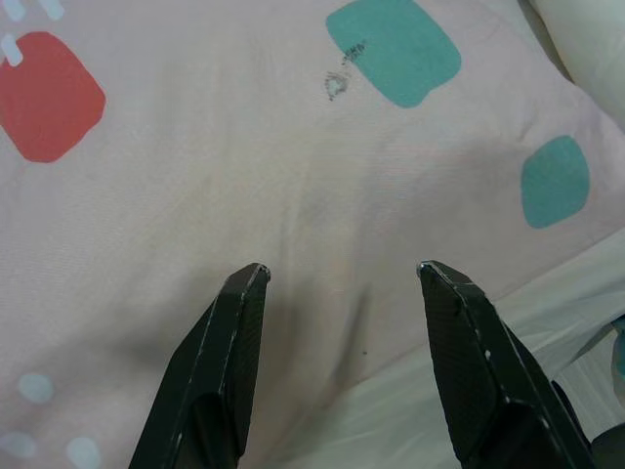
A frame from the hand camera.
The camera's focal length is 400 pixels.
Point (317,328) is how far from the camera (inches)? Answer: Its depth is about 6.4 inches.
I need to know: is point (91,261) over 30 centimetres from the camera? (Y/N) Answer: N
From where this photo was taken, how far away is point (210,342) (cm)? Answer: That's 7.8 centimetres.
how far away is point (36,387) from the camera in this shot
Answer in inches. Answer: Roughly 5.3 inches.
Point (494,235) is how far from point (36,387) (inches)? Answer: Roughly 7.6 inches in a straight line.
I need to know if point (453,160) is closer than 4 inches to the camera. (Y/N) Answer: N
